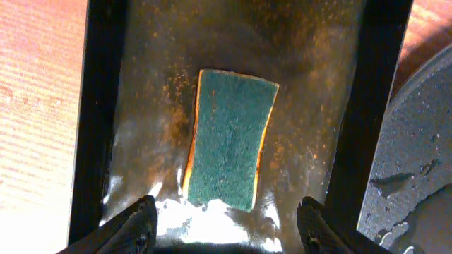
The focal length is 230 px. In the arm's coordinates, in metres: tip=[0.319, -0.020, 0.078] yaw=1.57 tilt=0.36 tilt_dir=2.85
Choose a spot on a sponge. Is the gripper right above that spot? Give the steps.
Sponge: pixel (230, 137)
Spot straight below the gripper: (217, 169)
Gap right in the image ≈ 0.009 m
Gap up in the image ≈ 0.021 m
Image right, in the arm's axes = (cos(yaw), sin(yaw)) = (cos(1.57), sin(1.57)) = (0.001, 1.000)
Image up, in the arm's axes = (-sin(yaw), cos(yaw)) = (-1.000, 0.001)
Move = gap right × image right + gap up × image up = 0.009 × (0.001, 1.000) + 0.021 × (-1.000, 0.001) = (-0.021, 0.009) m
Goal = tip + move = (0.319, -0.020) + (-0.021, 0.009) = (0.298, -0.011) m
Distance to move = √((-0.021)² + 0.009²) = 0.023 m
Lined up (within 0.02 m)? 0.023 ≥ 0.02, so no
